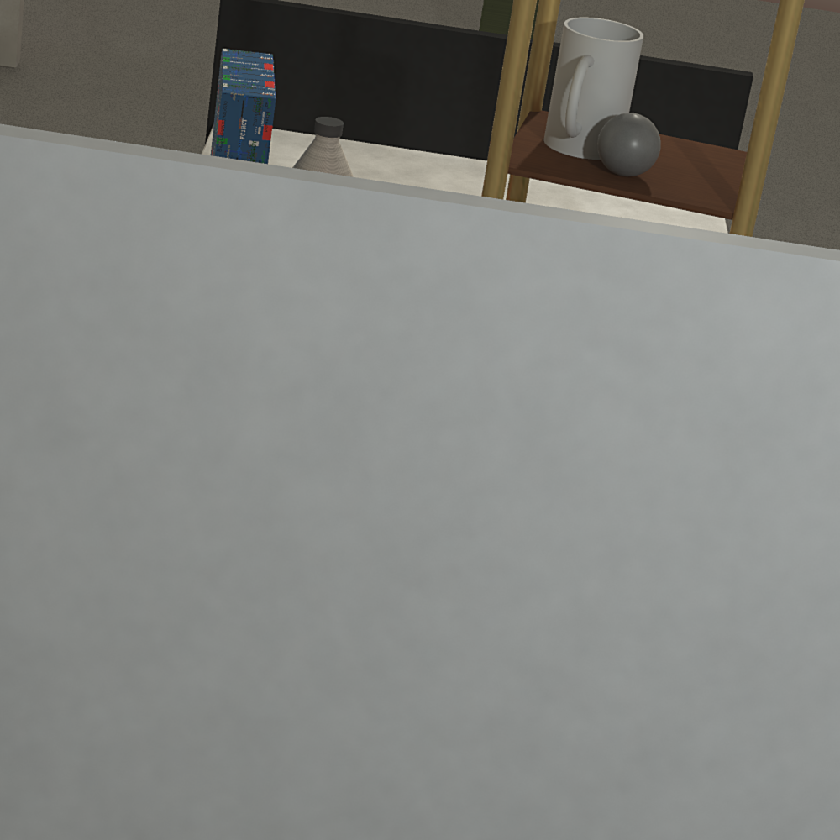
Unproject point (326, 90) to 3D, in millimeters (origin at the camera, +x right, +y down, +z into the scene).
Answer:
(-122, -430, 2902)

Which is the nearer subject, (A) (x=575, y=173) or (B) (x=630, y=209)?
(A) (x=575, y=173)

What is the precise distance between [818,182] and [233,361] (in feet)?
12.464

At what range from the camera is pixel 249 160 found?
2.401 m

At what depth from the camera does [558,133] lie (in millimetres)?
2038

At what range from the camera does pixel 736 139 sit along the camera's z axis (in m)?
2.906

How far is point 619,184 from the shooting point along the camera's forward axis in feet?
6.512

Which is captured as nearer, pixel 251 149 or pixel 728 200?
pixel 728 200

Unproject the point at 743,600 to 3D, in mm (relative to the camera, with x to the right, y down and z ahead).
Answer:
(215, 120, 1477)

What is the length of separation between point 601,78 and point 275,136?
965 mm

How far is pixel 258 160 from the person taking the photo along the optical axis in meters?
2.402

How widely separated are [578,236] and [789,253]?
5.13 inches

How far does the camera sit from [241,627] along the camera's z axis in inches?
59.18

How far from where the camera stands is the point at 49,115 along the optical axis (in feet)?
15.445

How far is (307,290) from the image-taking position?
4.580 ft

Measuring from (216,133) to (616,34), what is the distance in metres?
0.547

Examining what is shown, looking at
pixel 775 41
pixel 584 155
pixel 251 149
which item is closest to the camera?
pixel 775 41

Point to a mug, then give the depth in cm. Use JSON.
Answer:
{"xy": [590, 83], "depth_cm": 200.6}
